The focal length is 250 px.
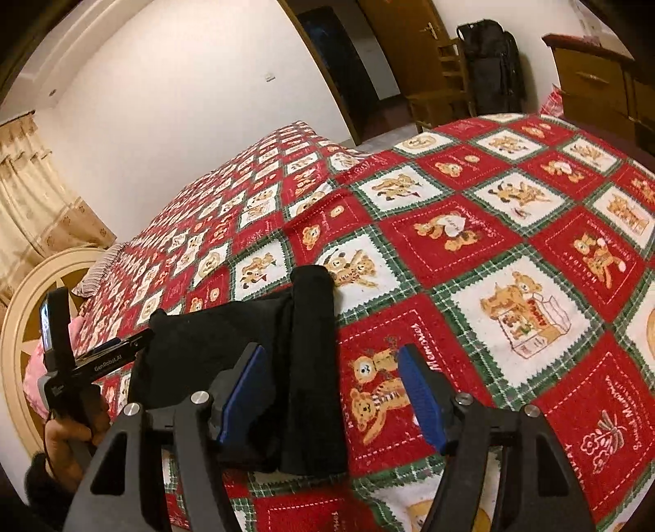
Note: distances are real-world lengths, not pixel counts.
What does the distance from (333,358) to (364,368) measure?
0.069 feet

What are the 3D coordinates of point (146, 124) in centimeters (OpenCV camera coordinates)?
(-170.8, -146.7, 151.7)

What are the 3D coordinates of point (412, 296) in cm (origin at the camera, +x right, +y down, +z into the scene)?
(5.4, 1.0, 15.9)

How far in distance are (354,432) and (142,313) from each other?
504mm

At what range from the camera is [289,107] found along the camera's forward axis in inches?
74.52

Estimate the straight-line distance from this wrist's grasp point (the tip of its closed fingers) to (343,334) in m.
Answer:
0.034

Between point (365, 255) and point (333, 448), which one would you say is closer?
point (333, 448)

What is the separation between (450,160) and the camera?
0.269m

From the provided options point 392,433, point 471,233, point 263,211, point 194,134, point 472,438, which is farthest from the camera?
point 194,134

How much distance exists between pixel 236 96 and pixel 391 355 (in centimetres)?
247.1

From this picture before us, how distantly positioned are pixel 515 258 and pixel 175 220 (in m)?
1.067

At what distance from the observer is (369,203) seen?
0.844ft

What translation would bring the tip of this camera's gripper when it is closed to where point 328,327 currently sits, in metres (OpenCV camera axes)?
(-0.002, -0.007, 0.032)

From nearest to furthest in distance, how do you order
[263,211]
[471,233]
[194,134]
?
[471,233] < [263,211] < [194,134]

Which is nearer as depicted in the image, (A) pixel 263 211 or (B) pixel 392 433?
(B) pixel 392 433

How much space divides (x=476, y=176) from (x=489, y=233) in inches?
4.03

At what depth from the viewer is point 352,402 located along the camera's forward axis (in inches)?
5.10

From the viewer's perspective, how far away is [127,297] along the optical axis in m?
0.548

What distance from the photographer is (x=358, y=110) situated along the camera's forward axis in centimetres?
311.9

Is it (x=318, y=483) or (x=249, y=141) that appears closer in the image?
(x=318, y=483)

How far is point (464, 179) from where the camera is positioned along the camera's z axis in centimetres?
23.4

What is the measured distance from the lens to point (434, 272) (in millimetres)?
166

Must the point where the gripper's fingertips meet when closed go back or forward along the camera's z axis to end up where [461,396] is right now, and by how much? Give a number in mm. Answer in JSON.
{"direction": "back", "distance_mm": 58}

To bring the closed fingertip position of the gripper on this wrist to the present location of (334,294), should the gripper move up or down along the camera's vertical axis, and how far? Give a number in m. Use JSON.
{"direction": "up", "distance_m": 0.027}

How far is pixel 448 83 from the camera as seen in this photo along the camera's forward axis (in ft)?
4.345

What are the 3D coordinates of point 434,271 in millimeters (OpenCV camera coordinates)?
(73, -7, 166)

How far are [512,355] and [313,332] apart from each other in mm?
121
